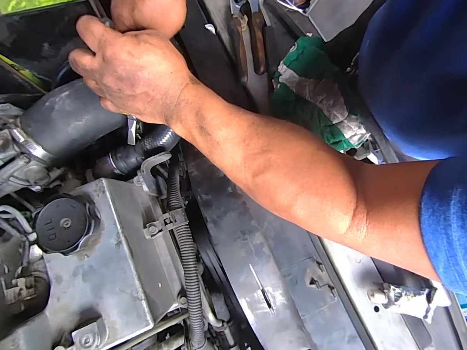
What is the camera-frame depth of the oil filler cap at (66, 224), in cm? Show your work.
Edge pixels: (34, 219), (99, 219)
Physical span across the view ≈ 7.3 cm
Span in the image = 99 - 34 = 65 px
Focal length ≈ 230 px
Depth = focal length * physical span / span in the image = 230 * 7.3 / 65 = 25.8 cm
